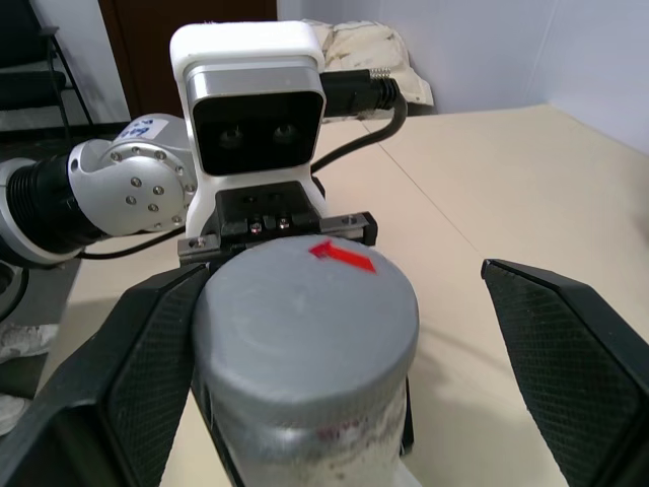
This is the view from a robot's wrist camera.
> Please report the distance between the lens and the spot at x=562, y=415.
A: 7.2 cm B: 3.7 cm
A
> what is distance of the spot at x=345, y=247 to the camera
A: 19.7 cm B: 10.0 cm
B
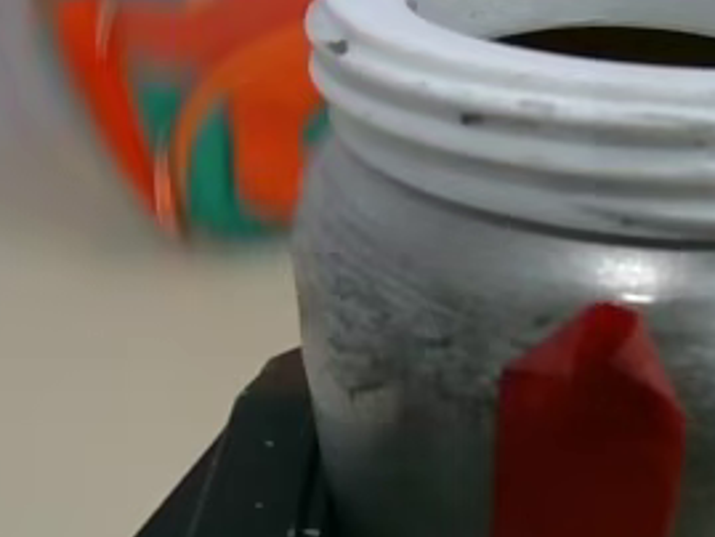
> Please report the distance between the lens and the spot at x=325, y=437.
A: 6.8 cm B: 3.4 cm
A
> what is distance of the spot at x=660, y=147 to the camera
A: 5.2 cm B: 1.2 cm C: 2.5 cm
A
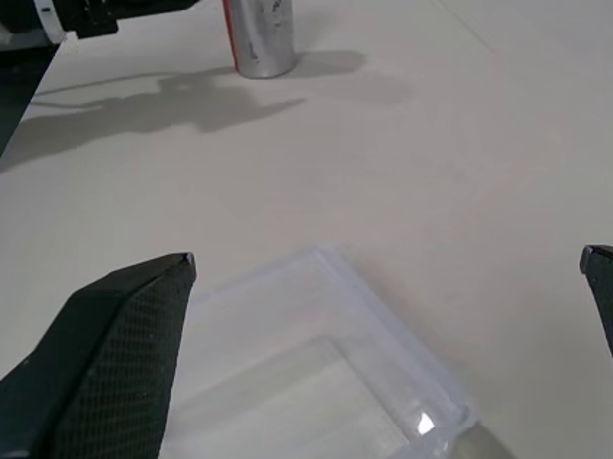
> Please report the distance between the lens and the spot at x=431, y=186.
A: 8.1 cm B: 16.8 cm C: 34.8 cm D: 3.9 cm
C
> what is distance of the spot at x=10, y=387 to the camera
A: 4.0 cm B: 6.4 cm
B
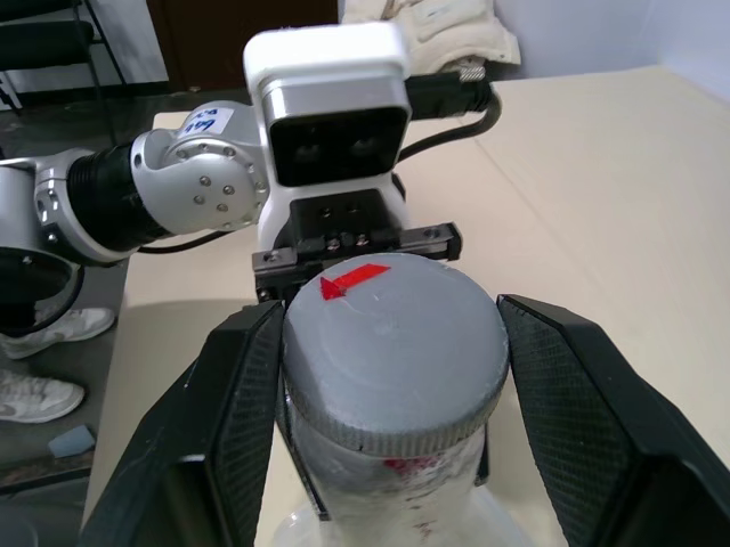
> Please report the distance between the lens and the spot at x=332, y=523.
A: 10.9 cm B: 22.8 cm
A
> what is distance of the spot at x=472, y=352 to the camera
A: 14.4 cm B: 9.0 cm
B
